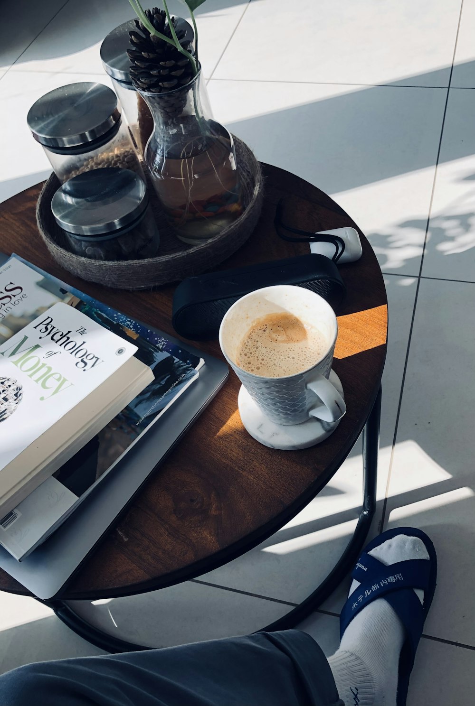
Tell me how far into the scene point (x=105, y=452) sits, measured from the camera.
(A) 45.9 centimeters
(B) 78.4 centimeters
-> (B) 78.4 centimeters
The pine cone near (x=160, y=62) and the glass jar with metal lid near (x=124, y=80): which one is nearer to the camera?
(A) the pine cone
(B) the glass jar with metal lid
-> (A) the pine cone
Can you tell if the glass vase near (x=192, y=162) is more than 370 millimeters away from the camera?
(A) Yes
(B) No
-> (A) Yes
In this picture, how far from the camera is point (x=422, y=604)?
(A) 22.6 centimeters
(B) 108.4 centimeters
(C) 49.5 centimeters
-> (B) 108.4 centimeters
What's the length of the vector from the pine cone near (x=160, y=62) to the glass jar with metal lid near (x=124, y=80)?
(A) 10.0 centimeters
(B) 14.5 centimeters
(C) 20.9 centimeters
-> (B) 14.5 centimeters
